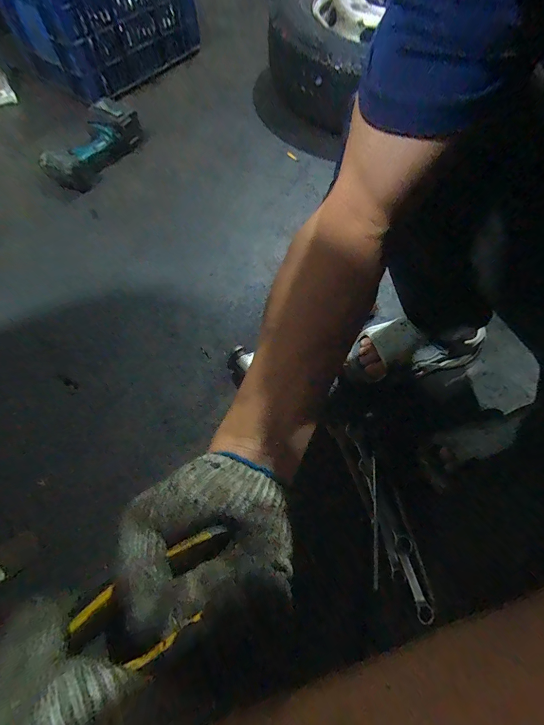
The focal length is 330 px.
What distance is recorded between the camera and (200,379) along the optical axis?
625mm

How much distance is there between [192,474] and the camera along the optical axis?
0.211 meters

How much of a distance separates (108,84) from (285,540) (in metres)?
1.336

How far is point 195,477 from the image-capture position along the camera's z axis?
0.688 feet

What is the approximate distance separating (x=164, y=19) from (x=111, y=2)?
0.745 feet

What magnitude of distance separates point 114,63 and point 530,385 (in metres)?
1.408

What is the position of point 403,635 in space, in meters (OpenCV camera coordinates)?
(0.171, 0.355, 0.424)

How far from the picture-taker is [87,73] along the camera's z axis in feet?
3.103

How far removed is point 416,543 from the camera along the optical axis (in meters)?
0.500

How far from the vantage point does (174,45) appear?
3.777ft

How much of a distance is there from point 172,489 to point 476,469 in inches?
20.00

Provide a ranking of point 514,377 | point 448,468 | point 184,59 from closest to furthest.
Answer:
1. point 448,468
2. point 514,377
3. point 184,59

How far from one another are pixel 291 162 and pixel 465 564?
38.77 inches

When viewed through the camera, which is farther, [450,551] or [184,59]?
[184,59]

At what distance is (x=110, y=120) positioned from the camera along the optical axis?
88.1 cm

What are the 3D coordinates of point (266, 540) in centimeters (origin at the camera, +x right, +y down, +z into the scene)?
(-0.3, 11.5, 20.9)

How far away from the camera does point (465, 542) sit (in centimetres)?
47.0

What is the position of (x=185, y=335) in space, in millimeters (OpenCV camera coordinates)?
(-177, -56, 669)

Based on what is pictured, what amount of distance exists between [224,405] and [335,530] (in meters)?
0.285

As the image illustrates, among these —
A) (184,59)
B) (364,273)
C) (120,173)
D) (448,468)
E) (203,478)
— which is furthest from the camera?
(184,59)

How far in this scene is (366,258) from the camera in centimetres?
28.1

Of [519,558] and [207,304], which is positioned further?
[207,304]

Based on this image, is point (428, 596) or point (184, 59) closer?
point (428, 596)
